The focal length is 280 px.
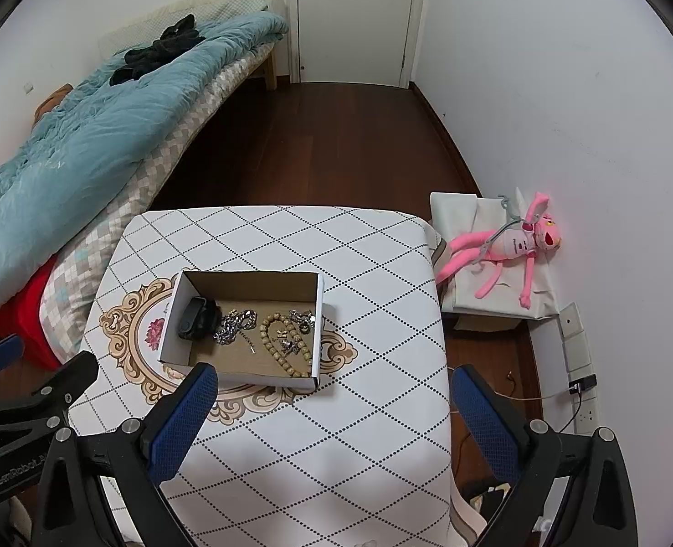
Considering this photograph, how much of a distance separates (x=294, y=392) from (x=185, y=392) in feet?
0.816

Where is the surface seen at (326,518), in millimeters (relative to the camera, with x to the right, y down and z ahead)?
(-10, 271, 224)

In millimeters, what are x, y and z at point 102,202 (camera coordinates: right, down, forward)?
(-482, -153, 419)

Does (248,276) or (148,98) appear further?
(148,98)

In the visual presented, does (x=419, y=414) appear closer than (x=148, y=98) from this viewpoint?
Yes

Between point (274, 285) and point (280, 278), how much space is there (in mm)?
18

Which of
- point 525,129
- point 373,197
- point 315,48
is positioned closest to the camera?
point 525,129

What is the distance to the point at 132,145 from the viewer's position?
445 mm

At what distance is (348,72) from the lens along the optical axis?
5.674 ft

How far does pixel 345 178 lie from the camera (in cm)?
117.4

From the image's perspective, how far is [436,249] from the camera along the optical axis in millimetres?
503

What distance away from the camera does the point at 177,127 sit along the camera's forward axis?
631mm

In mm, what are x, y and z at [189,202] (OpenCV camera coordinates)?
(-634, -313, 1075)

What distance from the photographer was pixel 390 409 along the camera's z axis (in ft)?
0.974

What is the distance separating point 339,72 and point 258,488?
91.27 inches

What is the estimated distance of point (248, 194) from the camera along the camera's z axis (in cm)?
110.5

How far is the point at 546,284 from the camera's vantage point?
62.5 centimetres

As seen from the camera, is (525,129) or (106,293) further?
(525,129)

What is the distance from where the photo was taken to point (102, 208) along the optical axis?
0.426m

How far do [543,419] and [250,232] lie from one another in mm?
902

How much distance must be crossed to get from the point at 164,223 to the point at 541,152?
38.58 inches

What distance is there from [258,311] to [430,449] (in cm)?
27.8

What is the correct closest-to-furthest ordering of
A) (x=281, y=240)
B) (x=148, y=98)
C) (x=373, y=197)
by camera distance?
(x=281, y=240)
(x=148, y=98)
(x=373, y=197)
